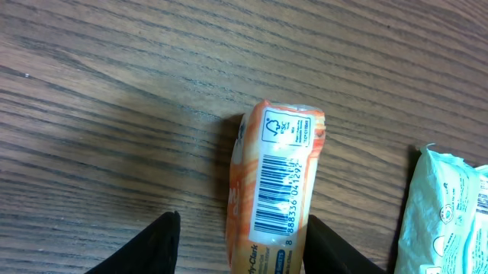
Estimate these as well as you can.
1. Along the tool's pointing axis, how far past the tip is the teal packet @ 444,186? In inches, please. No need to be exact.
~2 inches
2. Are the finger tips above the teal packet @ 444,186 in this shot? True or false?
false
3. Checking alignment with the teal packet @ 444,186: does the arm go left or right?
right
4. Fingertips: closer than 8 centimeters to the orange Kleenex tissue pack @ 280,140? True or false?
true
